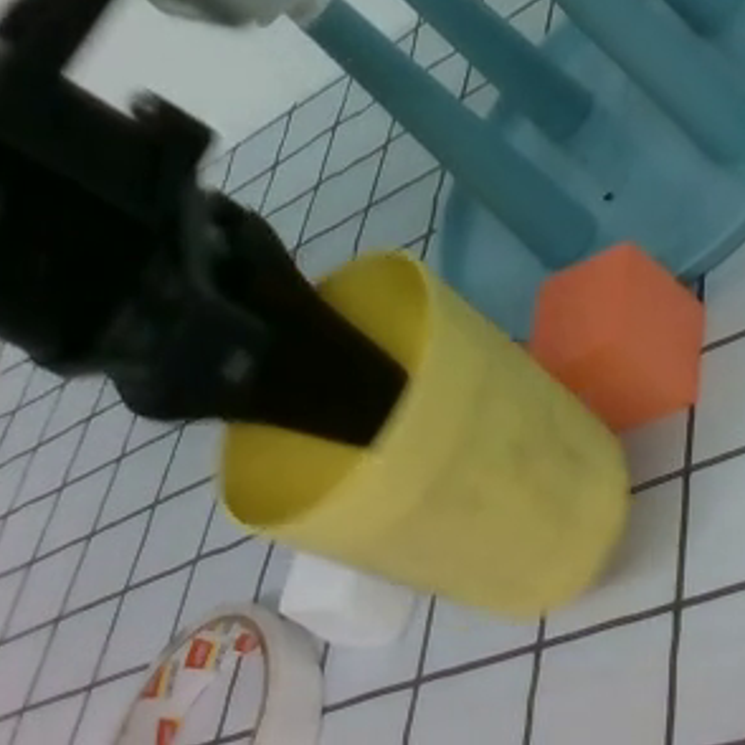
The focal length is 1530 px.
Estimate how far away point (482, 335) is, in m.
0.342
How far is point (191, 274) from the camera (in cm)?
29.8
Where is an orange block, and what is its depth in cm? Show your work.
Position in the image: (617, 335)
Edges: (556, 274), (693, 398)
Apparent span = √((693 − 556)² + (398 − 274)²) = 185 px
Real span ≈ 4.7 cm
Distance = focal length × real span ÷ apparent span = 1530 × 4.7 ÷ 185 = 38.9 cm
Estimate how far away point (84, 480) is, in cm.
61.6
